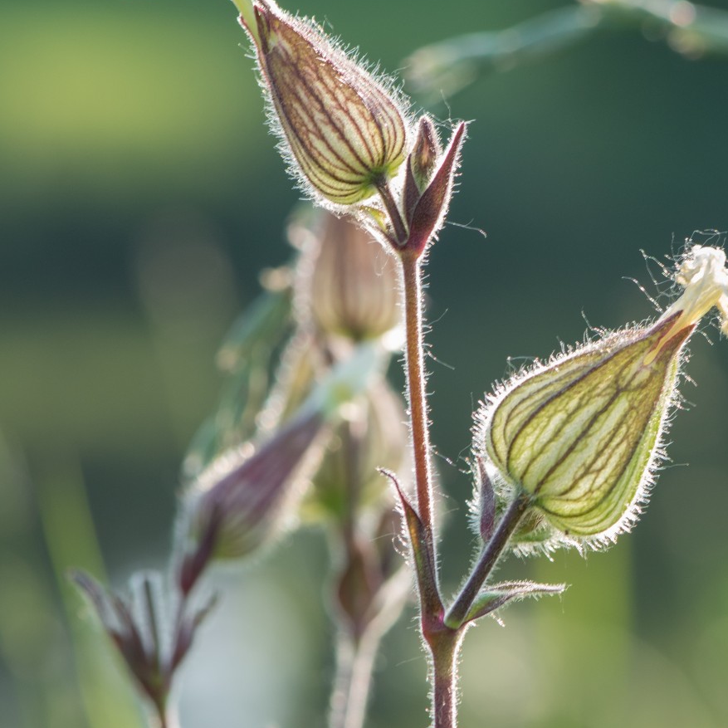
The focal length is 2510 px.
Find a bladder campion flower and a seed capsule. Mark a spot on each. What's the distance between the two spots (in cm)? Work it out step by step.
Bladder campion flower: at (287, 51), depth ≈ 21.0 cm
Seed capsule: at (603, 413), depth ≈ 20.7 cm
Difference across the image ≈ 4.0 cm
Depth difference = 21.0 - 20.7 = 0.3 cm
Straight-line distance = √(difference across the image² + depth difference²) = √(4.0² + 0.3²) = 4.0 cm
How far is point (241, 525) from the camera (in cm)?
24.9
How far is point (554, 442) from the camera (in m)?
0.206
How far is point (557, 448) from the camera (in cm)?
20.6
